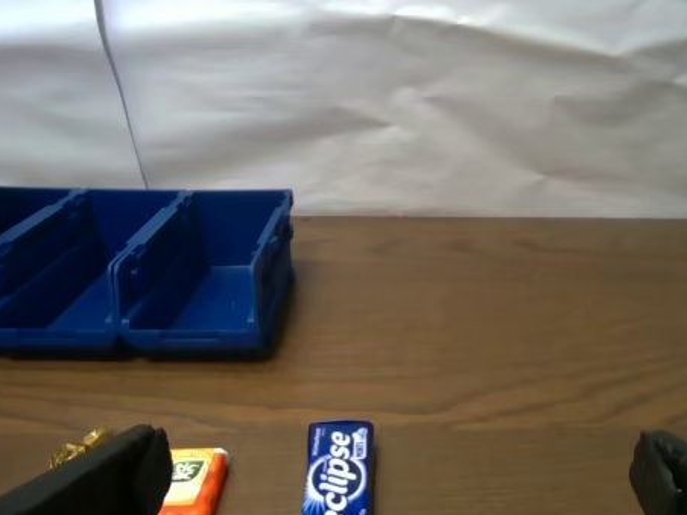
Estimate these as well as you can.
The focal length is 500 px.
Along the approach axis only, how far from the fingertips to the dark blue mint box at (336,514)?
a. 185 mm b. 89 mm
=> b.
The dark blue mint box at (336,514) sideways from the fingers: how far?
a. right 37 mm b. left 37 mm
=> b.
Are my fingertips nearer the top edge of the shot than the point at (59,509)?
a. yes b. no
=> a.
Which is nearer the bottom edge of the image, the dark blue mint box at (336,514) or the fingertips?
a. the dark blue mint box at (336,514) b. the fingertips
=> a.
